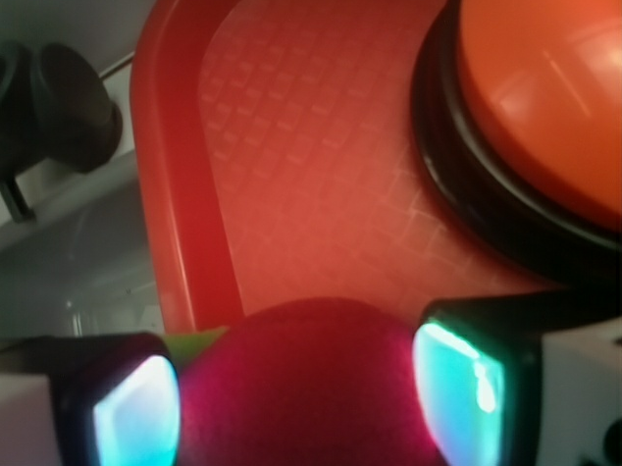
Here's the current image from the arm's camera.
> What's the distance to the spot at pixel column 141, row 280 from the camera position (cm)? Number only.
17.2
> I'm trying to figure out if the spot at pixel column 489, row 230 or the spot at pixel column 303, row 241 is closer to the camera. Which?
spot at pixel column 489, row 230
> Tell me the distance between the camera and the spot at pixel column 304, row 204. Measure in cm. Number only.
9.2
> From where this photo was taken, how far away is the spot at pixel column 81, row 177 (cm)? Number only.
13.3
> Distance of the spot at pixel column 424, row 205 from camera < 14 cm? Answer yes or no.
yes
> In this picture, how far from the camera is the spot at pixel column 351, row 238 (cm)? Number only.
8.7
> Determine the distance from the spot at pixel column 81, row 177 to the spot at pixel column 424, row 205. Measure in cm. Number only.
13.9
